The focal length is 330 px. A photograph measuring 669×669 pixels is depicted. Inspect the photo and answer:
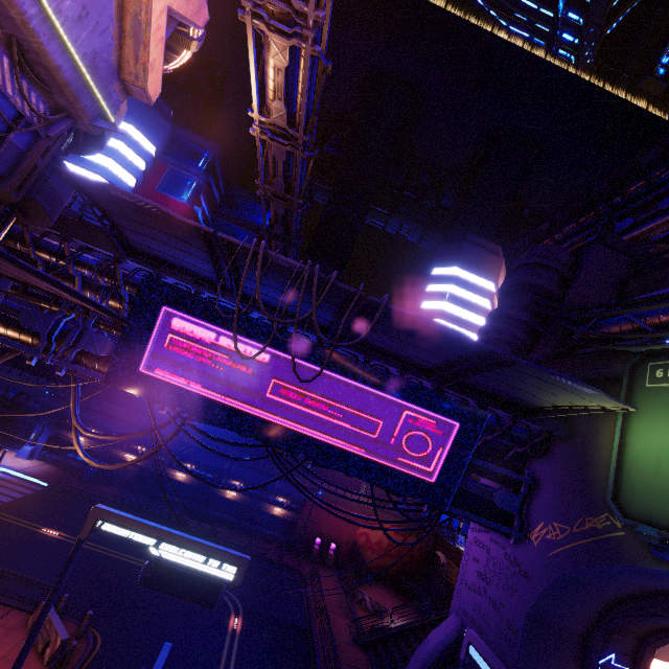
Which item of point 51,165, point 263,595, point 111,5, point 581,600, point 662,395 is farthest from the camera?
point 263,595

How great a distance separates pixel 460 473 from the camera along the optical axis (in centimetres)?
1332

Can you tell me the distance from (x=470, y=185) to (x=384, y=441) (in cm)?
6719

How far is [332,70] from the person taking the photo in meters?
61.3

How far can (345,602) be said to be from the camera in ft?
86.4

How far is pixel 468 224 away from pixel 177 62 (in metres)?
64.2

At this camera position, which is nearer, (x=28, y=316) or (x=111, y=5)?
(x=111, y=5)

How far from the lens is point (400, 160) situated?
68.6 metres

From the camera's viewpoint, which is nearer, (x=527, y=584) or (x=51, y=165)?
(x=51, y=165)

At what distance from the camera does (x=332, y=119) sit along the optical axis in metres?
69.8

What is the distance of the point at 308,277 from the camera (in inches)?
357

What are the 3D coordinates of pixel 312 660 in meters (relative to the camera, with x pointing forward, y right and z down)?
(18.98, -1.28, 18.48)

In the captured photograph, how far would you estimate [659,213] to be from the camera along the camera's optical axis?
31703 mm

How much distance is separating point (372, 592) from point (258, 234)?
4633 centimetres

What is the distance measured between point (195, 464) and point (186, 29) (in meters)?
32.8

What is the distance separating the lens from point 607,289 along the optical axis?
17.6 meters

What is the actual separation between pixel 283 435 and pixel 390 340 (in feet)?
18.0

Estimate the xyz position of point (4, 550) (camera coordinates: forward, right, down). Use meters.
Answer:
(18.34, -18.09, 11.84)

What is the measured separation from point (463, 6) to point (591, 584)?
95453mm

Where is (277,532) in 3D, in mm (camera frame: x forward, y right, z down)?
(33094, -5636, 19598)

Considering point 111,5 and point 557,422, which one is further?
point 557,422

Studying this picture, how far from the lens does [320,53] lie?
38.2ft

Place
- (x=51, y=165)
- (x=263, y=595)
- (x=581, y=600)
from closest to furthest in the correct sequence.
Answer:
(x=51, y=165)
(x=581, y=600)
(x=263, y=595)
